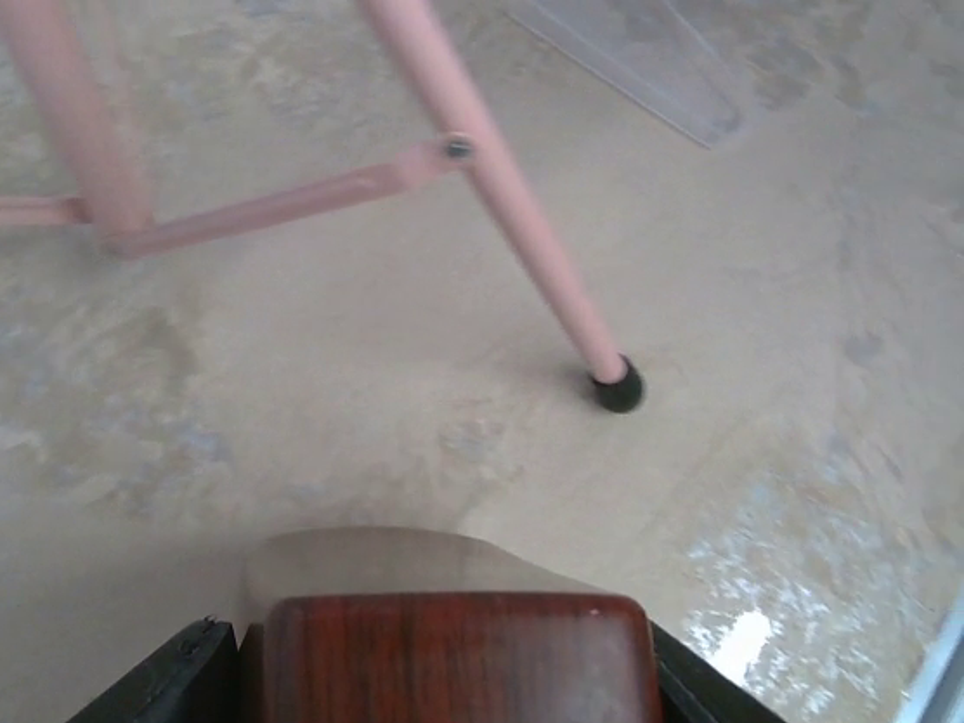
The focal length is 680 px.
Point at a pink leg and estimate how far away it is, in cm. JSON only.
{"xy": [411, 30], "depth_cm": 15.1}
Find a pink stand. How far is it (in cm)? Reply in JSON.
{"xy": [37, 30], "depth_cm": 16.9}
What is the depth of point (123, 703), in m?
0.07
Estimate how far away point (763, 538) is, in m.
0.28
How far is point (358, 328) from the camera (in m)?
0.30
